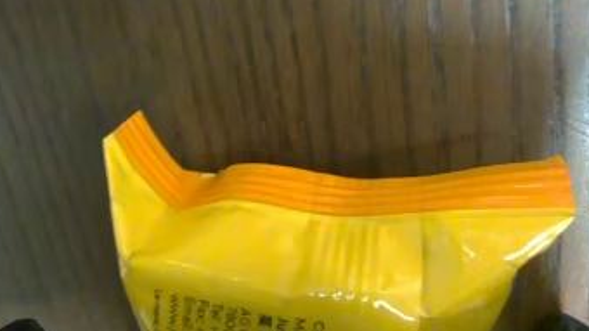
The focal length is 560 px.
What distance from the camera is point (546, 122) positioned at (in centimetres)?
8.1

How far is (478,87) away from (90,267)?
7.6 cm

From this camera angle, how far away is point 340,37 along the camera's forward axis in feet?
0.265

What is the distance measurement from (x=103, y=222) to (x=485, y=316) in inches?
2.61

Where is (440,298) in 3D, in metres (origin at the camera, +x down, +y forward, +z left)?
(0.016, 0.069, -0.018)

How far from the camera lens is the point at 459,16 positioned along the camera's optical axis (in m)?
0.077

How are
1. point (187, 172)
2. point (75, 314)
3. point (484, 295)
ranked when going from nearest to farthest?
1. point (484, 295)
2. point (187, 172)
3. point (75, 314)

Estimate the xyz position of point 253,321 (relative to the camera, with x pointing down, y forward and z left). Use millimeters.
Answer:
(19, 70, 5)

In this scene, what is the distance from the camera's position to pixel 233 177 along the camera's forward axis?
85 mm

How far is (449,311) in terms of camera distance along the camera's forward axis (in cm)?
6.9

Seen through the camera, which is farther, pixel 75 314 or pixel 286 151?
pixel 75 314

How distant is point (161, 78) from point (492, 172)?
0.168 ft

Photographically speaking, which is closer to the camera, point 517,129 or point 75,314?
point 517,129

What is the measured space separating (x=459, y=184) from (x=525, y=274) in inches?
1.03

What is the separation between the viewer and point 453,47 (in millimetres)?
79

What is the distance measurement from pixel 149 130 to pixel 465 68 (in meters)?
0.049

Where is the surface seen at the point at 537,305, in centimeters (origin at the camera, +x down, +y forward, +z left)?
(2.3, 9.4, -4.0)

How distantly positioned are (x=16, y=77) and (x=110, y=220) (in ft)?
0.096

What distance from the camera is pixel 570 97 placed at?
79mm

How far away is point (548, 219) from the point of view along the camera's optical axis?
0.226 ft

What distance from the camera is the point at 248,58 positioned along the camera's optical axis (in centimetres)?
8.4

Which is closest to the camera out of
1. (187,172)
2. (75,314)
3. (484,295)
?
(484,295)

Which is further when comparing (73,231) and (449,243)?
(73,231)
